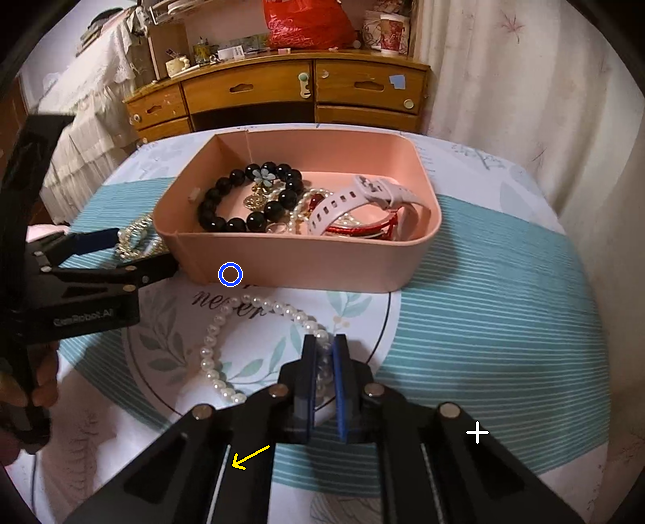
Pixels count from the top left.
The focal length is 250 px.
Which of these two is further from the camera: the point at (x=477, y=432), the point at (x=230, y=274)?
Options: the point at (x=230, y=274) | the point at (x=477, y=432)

the point at (x=230, y=274)

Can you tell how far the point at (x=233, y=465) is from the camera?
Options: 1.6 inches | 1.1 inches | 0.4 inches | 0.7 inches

1.6 inches

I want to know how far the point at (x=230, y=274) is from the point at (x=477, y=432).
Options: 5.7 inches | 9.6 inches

5.7 inches

